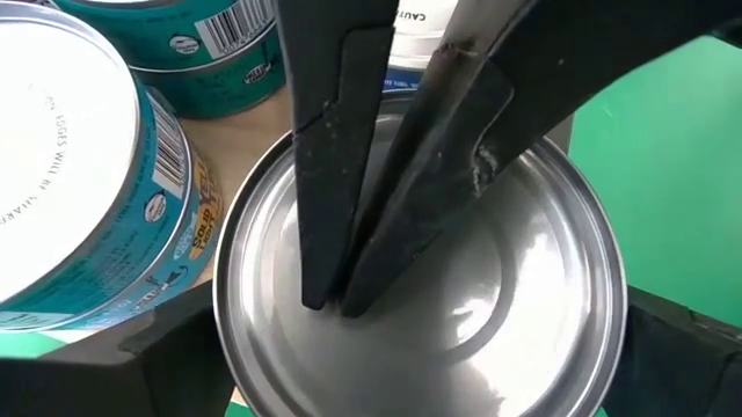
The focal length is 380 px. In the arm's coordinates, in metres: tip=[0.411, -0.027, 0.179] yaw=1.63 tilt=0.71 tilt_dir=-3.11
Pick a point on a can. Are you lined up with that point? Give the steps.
Can: at (488, 339)
Where the gripper would land, going straight down: (409, 277)
Gap right in the picture ≈ 0.014 m
Gap up in the picture ≈ -0.019 m
Picture right, in the arm's axes = (cos(yaw), sin(yaw)) = (cos(1.63), sin(1.63)) = (-0.059, 0.998)
Picture up, in the arm's axes = (-sin(yaw), cos(yaw)) = (-0.998, -0.059)
Move = gap right × picture right + gap up × picture up = 0.014 × (-0.059, 0.998) + (-0.019) × (-0.998, -0.059) = (0.018, 0.015) m
Goal = tip + move = (0.411, -0.027) + (0.018, 0.015) = (0.429, -0.012) m
Distance to move = √(0.018² + 0.015²) = 0.023 m
Lined up (within 0.02 m)? 0.023 ≥ 0.02, so no
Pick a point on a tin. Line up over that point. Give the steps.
Tin: at (215, 90)
Where the gripper would land, going straight down: (409, 277)
Gap right in the picture ≈ -0.071 m
Gap up in the picture ≈ 0.072 m
Picture right, in the arm's axes = (cos(yaw), sin(yaw)) = (cos(1.63), sin(1.63)) = (-0.059, 0.998)
Picture up, in the arm's axes = (-sin(yaw), cos(yaw)) = (-0.998, -0.059)
Move = gap right × picture right + gap up × picture up = -0.071 × (-0.059, 0.998) + 0.072 × (-0.998, -0.059) = (-0.068, -0.075) m
Goal = tip + move = (0.411, -0.027) + (-0.068, -0.075) = (0.343, -0.102) m
Distance to move = √((-0.068)² + (-0.075)²) = 0.101 m
Lined up already (within 0.02 m)? 0.101 ≥ 0.02, so no
